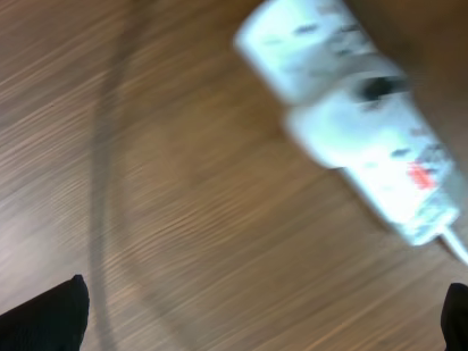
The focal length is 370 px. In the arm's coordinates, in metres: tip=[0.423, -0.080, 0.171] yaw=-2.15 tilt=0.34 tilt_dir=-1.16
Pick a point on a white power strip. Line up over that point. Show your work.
White power strip: at (356, 124)
Where the gripper would land: (219, 176)
Error right in the image ≈ 0.077 m
Error up in the image ≈ 0.041 m
Image right, in the arm's axes = (cos(yaw), sin(yaw)) = (cos(-2.15), sin(-2.15)) = (-0.547, -0.837)
Image up, in the arm's axes = (-sin(yaw), cos(yaw)) = (0.837, -0.547)
Move = error right × image right + error up × image up = 0.077 × (-0.547, -0.837) + 0.041 × (0.837, -0.547) = (-0.008, -0.087) m
New position = tip + move = (0.423, -0.080) + (-0.008, -0.087) = (0.415, -0.167) m
Length of the move = √((-0.008)² + (-0.087)²) = 0.087 m
Lined up before moving (within 0.02 m)? 0.087 ≥ 0.02, so no
